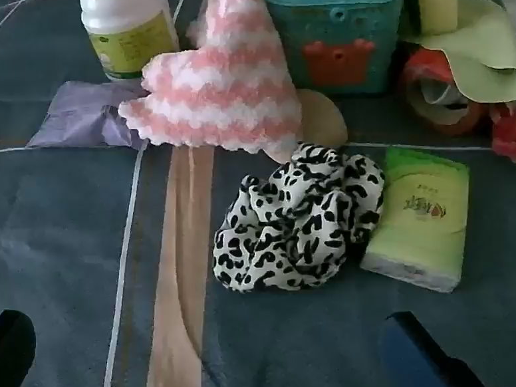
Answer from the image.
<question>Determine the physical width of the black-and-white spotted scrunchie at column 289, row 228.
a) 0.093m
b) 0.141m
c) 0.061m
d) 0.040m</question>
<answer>c</answer>
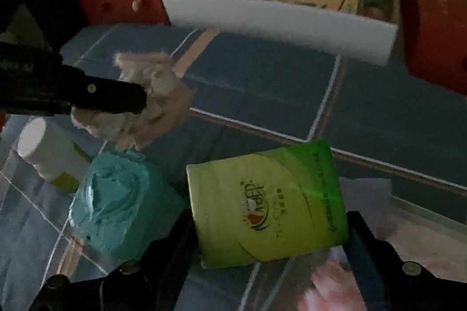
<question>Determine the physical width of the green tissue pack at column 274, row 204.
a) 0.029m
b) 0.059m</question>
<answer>b</answer>
